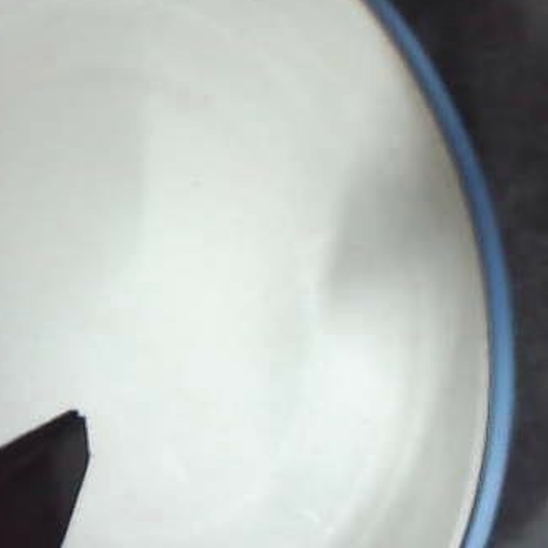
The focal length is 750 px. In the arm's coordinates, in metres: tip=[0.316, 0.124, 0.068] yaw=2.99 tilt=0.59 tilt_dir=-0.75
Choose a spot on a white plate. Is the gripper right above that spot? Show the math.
White plate: at (140, 175)
Going straight down, the gripper lands at: (441, 394)
Gap right in the picture ≈ -0.078 m
Gap up in the picture ≈ 0.044 m
Picture right, in the arm's axes = (cos(yaw), sin(yaw)) = (cos(2.99), sin(2.99)) = (-0.989, 0.151)
Picture up, in the arm's axes = (-sin(yaw), cos(yaw)) = (-0.151, -0.989)
Move = gap right · picture right + gap up · picture up = -0.078 · (-0.989, 0.151) + 0.044 · (-0.151, -0.989) = (0.070, -0.055) m
Goal = tip + move = (0.316, 0.124) + (0.070, -0.055) = (0.386, 0.069) m
Distance to move = √(0.070² + (-0.055)²) = 0.089 m
Lined up (within 0.02 m)? 0.089 ≥ 0.02, so no
